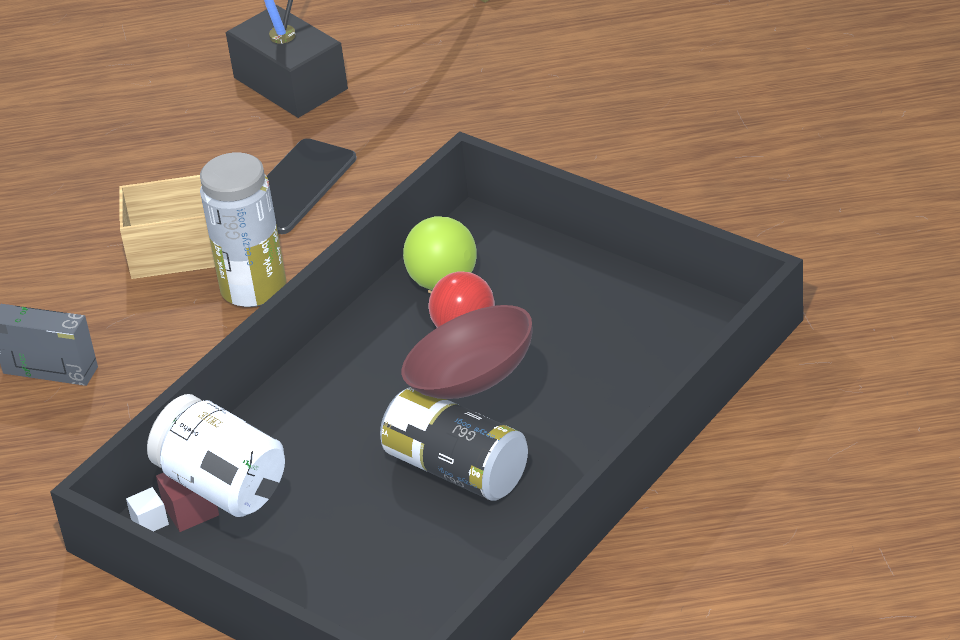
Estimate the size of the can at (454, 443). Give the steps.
Physical size: about 13.5 cm
Endpoints: (385, 412), (522, 473)
Size in pixels = sqrt((522 - 385)^2 + (473 - 412)^2) = 150 px
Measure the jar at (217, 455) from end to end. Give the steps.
Physical size: about 11.9 cm
Endpoints: (157, 419), (274, 489)
Size in pixels = sqrt((274 - 157)^2 + (489 - 419)^2) = 136 px
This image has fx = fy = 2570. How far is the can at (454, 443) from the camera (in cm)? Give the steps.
Distance from the camera = focal length * physical size / size in pixels = 2570 * 13.5 / 150 = 231.3 cm
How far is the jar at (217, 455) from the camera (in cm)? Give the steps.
Distance from the camera = focal length * physical size / size in pixels = 2570 * 11.9 / 136 = 224.9 cm
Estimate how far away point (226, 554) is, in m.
2.263
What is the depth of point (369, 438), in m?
2.360
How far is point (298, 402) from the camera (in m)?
2.405
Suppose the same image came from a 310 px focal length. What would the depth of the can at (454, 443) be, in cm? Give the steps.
Distance from the camera = focal length * physical size / size in pixels = 310 * 13.5 / 150 = 27.9 cm
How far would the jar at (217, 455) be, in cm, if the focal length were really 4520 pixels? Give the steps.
Distance from the camera = focal length * physical size / size in pixels = 4520 * 11.9 / 136 = 395.5 cm
